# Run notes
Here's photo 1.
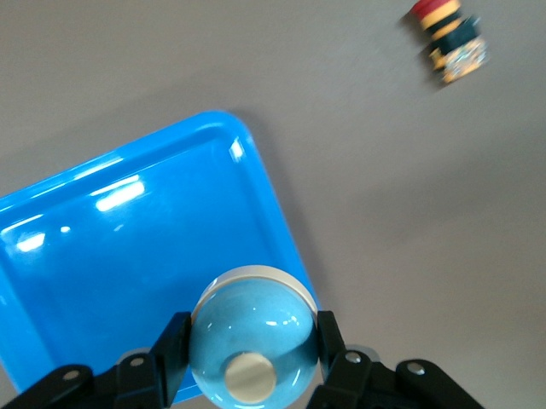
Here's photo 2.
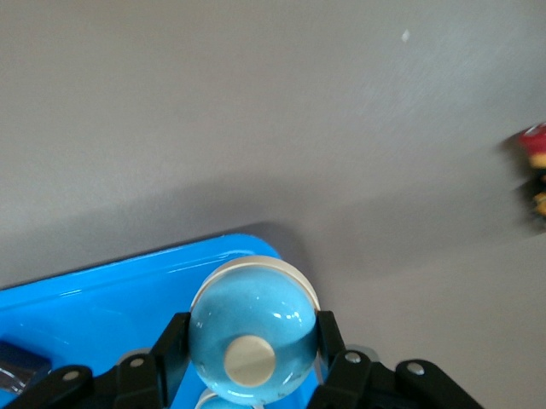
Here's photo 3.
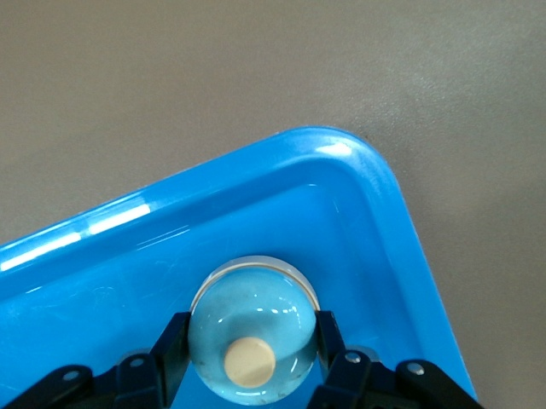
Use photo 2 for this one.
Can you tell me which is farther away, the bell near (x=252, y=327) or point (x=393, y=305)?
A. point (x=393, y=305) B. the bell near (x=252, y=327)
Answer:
A
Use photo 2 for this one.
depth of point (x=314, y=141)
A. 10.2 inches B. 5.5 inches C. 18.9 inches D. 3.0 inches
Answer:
A
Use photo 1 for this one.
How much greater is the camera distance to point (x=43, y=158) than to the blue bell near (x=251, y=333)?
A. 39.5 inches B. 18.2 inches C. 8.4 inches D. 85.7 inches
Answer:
C
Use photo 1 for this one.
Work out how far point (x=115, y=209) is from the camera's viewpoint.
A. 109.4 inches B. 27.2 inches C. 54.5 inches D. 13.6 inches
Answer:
D
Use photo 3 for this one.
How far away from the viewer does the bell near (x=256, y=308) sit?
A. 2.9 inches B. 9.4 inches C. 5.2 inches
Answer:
C
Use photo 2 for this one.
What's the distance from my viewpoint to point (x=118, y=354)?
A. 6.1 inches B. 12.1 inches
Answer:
B
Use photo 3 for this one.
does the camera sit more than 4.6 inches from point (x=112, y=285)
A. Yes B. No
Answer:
A
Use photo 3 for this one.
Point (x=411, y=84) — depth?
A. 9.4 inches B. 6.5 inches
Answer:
B
